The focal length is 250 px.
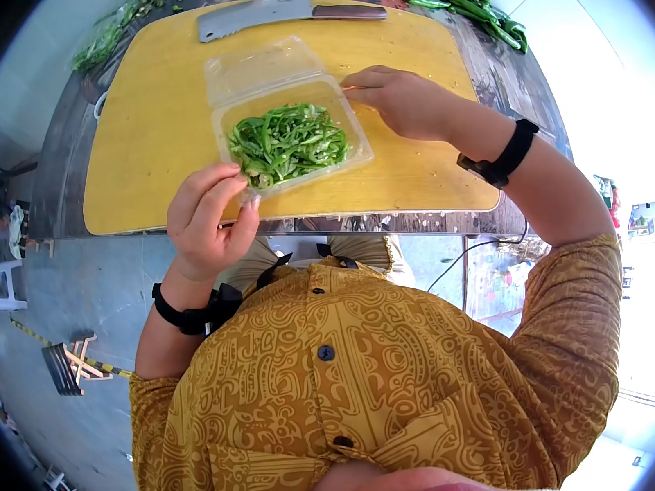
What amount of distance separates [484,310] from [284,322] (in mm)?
1383

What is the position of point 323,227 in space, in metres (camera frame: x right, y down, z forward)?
(-0.004, -0.020, 0.277)

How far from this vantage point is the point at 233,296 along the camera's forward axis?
292mm

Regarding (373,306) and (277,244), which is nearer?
(373,306)

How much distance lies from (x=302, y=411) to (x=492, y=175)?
26.9cm

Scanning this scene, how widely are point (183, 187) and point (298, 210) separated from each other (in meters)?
0.122

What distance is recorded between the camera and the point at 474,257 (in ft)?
3.739

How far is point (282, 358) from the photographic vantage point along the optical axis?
0.181 m

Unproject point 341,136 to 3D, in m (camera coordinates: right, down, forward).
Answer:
(0.014, -0.112, 0.243)

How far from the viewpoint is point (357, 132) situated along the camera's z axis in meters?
0.225

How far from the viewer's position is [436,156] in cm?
28.9

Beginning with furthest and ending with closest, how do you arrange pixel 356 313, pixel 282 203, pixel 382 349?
pixel 282 203 → pixel 356 313 → pixel 382 349

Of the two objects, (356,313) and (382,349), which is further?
(356,313)

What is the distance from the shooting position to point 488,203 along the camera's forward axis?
11.79 inches

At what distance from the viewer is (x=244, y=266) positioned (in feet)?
1.698

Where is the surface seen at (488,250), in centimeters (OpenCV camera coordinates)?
(87.3, 2.7, 116.4)

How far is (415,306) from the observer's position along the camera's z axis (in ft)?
0.645

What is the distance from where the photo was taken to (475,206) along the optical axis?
29.6cm

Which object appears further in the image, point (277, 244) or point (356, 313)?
point (277, 244)

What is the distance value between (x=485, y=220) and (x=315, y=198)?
9.72 inches

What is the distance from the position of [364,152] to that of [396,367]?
19.0 centimetres

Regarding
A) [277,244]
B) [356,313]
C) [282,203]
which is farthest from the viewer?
[277,244]

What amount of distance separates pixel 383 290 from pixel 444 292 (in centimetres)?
103.0
